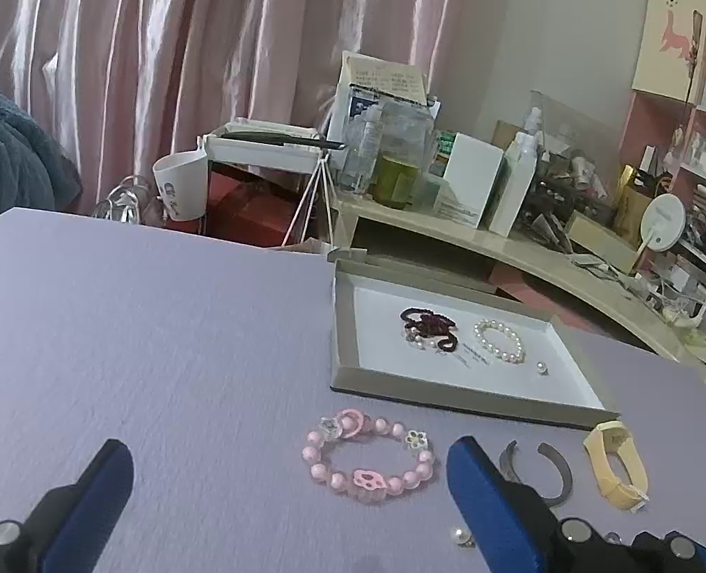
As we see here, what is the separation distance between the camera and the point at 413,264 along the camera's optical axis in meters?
0.891

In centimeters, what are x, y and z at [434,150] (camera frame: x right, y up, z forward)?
(18.3, 29.7, 89.3)

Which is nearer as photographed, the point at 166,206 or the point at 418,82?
the point at 166,206

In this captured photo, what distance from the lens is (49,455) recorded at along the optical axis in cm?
19.3

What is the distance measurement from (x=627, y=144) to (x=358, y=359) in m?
1.355

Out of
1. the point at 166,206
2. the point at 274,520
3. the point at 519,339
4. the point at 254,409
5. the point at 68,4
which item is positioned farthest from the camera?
the point at 68,4

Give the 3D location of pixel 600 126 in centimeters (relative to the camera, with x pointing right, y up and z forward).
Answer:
(79.9, 51.9, 113.0)

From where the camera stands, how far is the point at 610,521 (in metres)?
0.266

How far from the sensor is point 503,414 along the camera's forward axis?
34.3 cm

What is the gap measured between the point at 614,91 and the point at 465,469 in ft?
4.850

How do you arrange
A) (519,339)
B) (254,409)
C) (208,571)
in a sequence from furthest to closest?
(519,339)
(254,409)
(208,571)

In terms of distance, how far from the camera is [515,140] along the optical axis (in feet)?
3.577

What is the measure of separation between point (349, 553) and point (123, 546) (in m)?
0.124

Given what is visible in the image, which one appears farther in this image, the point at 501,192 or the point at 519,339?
the point at 501,192

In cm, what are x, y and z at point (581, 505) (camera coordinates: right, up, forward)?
(19.1, -16.6, 27.6)

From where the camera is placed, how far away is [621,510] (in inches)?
10.95

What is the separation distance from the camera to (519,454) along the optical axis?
1.027 feet

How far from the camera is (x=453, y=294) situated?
0.504 meters

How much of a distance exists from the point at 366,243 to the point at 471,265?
0.823 ft

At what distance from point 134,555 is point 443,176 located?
0.885 metres

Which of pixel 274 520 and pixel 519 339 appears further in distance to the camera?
pixel 519 339

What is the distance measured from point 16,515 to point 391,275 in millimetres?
426

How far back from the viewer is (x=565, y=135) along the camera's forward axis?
3.678 feet
